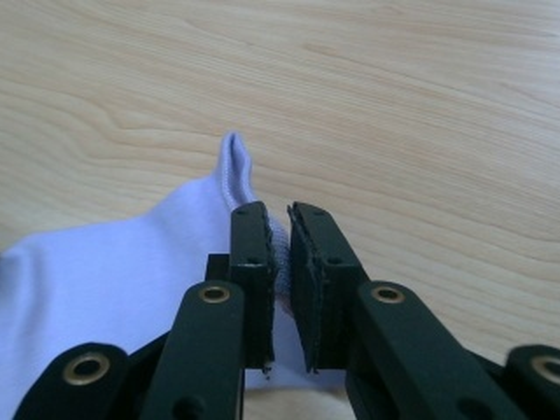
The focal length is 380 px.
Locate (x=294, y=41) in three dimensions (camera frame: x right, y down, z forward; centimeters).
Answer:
(0.9, -11.0, 24.9)

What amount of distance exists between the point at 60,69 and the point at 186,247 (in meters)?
0.173

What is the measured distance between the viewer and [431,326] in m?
0.064

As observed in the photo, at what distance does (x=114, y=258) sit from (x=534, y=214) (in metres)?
0.182

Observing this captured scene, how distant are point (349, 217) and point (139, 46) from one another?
0.620 feet

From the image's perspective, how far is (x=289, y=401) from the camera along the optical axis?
12.1 centimetres

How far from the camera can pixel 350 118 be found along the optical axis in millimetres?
208

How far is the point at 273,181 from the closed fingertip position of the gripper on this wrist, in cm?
7.5

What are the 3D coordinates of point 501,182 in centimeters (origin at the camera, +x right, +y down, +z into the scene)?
(10.0, -1.2, 18.3)

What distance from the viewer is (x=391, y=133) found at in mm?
201

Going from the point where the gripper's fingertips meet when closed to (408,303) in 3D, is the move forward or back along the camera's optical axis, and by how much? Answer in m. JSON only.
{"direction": "back", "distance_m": 0.043}

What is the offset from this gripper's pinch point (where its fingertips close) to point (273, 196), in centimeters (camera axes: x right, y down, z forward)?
(-0.1, -1.3, 6.7)

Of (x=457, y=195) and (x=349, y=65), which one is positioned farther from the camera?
(x=349, y=65)

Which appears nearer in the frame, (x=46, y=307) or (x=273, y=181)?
(x=46, y=307)

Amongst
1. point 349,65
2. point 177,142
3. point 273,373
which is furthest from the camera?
point 349,65

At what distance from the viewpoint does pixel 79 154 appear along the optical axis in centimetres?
19.7

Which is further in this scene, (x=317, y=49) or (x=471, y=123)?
(x=317, y=49)

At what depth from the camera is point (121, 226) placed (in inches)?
6.63

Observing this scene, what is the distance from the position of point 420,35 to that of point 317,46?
0.065 m

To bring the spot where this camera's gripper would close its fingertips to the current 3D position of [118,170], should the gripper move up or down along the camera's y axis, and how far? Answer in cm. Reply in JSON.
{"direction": "up", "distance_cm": 2.7}

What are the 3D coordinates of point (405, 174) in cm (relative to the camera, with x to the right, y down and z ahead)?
(5.9, -1.7, 18.6)

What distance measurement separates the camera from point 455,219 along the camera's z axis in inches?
6.77

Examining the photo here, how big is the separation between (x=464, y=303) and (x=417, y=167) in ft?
0.222

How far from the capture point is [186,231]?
16.2 centimetres

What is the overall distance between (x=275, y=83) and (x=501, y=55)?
134 mm

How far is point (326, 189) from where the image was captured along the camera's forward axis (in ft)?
0.596

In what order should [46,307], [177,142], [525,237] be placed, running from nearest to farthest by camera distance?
[46,307]
[525,237]
[177,142]
